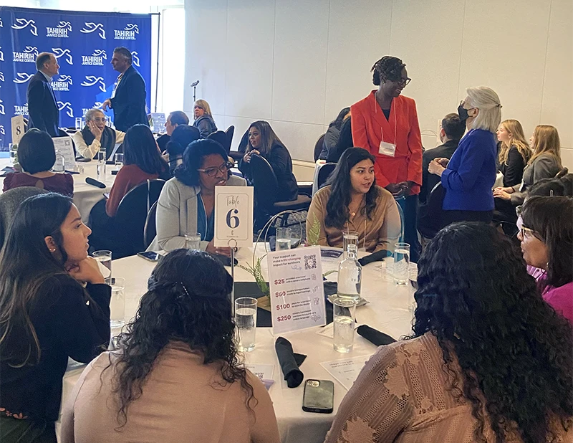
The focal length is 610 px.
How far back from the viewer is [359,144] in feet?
12.8

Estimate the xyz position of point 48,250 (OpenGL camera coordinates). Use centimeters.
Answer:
(-68, -8, -172)

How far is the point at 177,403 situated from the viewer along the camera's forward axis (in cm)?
119

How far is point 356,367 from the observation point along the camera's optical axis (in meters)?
1.69

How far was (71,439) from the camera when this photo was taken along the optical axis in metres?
1.33

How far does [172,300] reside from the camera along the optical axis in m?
1.27

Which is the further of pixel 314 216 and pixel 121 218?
pixel 121 218

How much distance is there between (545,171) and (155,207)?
3.18 metres

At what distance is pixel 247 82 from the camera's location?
830 cm

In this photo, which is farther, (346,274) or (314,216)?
(314,216)

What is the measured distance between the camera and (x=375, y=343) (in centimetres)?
183

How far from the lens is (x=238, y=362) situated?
1299 mm

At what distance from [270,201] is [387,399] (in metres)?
3.84

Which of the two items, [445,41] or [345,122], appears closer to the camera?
[345,122]

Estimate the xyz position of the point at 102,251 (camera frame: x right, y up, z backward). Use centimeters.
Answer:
(-71, -12, -232)

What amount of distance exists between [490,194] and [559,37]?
238 centimetres

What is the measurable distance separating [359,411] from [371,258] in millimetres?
1532

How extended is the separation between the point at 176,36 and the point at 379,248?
26.4 feet

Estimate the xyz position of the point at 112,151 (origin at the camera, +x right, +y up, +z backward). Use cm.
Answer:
(-168, 68, -586)

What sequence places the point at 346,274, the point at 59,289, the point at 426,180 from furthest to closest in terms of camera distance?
the point at 426,180
the point at 346,274
the point at 59,289

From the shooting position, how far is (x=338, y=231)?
3068 millimetres

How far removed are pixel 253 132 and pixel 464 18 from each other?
250 centimetres

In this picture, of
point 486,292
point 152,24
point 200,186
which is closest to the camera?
point 486,292
